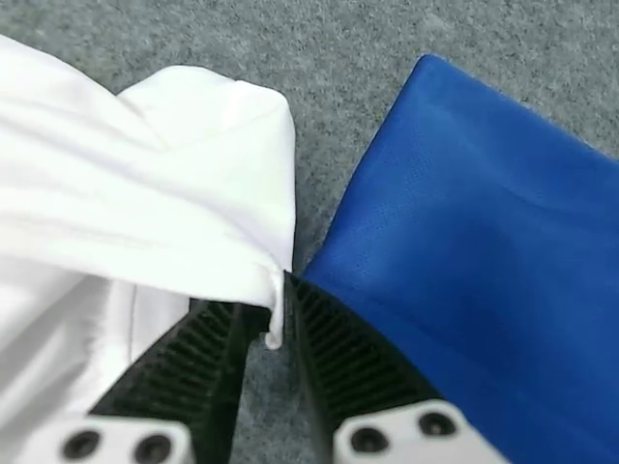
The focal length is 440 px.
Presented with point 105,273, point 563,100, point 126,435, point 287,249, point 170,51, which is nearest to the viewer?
point 126,435

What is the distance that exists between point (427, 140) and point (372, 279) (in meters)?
0.062

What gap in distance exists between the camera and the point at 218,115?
6.05 inches

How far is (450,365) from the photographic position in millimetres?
146

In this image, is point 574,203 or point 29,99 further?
point 574,203

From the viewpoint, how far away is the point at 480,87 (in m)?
0.182

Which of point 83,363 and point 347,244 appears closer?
point 83,363

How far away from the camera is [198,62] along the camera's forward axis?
178 millimetres

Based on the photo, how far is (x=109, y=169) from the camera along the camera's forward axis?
137 millimetres

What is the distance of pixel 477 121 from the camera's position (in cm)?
17.5

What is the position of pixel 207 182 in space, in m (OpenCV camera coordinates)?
(-0.032, -0.015, 0.144)

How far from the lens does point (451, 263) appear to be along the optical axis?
153mm

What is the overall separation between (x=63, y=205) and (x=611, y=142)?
9.84 inches

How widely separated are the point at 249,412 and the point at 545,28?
0.234 meters

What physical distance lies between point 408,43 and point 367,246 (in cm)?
11.1

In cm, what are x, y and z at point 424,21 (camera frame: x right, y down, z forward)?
(5.7, -9.8, 21.0)

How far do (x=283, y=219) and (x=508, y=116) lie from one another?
102mm

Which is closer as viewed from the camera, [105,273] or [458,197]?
[105,273]

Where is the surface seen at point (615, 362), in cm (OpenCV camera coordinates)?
(10.7, 4.7, 15.1)

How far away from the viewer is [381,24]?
20.4 centimetres

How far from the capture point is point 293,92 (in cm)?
18.5

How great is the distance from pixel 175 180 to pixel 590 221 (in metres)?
0.151

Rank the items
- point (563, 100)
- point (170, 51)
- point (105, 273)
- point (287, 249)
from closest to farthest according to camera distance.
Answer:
point (105, 273), point (287, 249), point (170, 51), point (563, 100)
